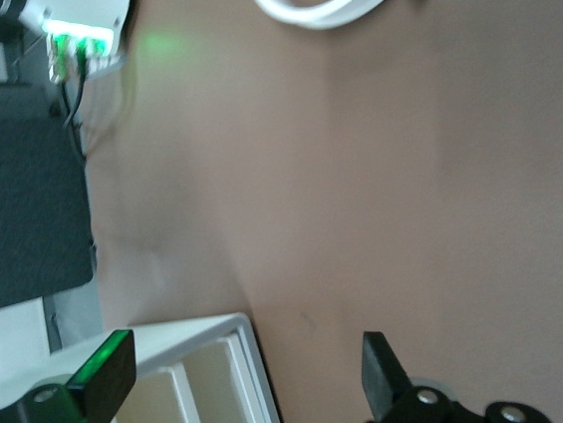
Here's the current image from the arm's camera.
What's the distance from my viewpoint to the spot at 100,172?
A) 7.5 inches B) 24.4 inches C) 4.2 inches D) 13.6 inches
B) 24.4 inches

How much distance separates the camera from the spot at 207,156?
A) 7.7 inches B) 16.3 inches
B) 16.3 inches

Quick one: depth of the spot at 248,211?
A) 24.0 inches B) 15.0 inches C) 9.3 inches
B) 15.0 inches

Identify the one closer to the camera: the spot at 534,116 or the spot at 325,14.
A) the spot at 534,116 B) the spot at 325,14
A) the spot at 534,116

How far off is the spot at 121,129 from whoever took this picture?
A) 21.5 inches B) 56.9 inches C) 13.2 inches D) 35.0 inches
A) 21.5 inches

